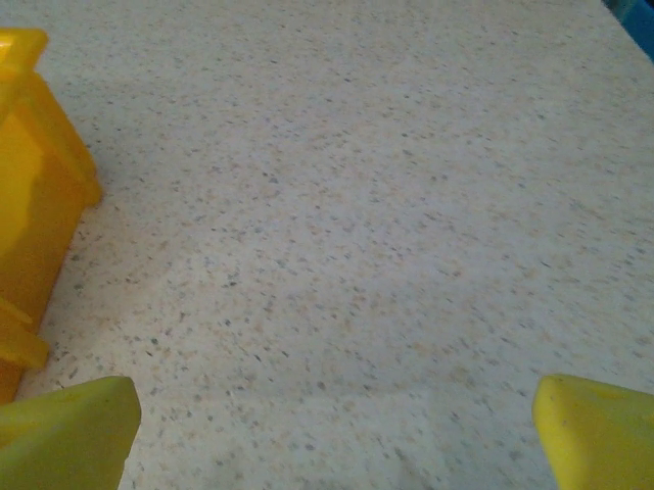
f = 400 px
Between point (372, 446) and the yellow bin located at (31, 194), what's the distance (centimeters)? approx. 17.8 centimeters
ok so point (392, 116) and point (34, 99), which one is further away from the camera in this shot point (392, 116)
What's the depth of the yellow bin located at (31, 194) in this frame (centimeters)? approx. 16.9 centimeters
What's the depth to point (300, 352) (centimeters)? approx. 17.9 centimeters
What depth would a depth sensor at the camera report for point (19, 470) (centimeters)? approx. 6.0 centimeters
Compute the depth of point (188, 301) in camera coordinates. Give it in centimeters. approx. 19.1 centimeters
